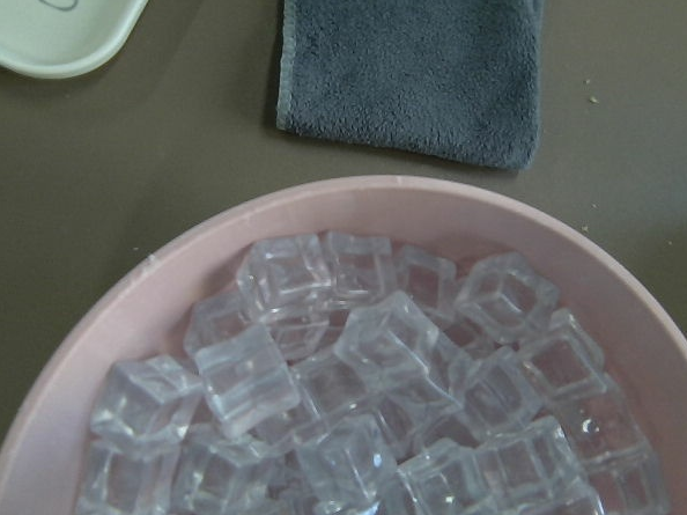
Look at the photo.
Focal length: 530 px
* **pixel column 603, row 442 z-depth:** 17.7 cm.
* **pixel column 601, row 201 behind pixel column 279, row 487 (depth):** 9.0 cm.
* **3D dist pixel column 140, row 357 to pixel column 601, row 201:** 22.4 cm.
